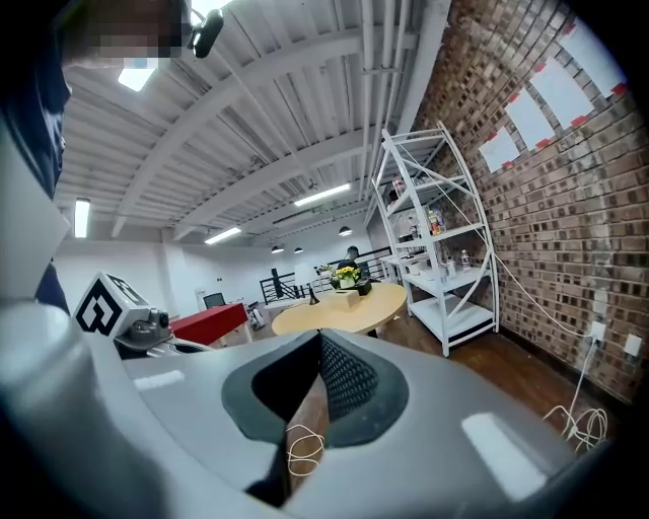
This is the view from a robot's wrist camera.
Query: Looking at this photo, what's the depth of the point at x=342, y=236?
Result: 450.2cm
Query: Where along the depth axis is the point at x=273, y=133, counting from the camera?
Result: 174.6cm
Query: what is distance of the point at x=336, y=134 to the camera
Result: 207.0cm
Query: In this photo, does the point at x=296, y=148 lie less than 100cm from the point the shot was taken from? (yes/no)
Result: no
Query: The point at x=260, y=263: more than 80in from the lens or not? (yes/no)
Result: yes
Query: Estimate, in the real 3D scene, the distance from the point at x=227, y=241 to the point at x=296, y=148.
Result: 394.1cm
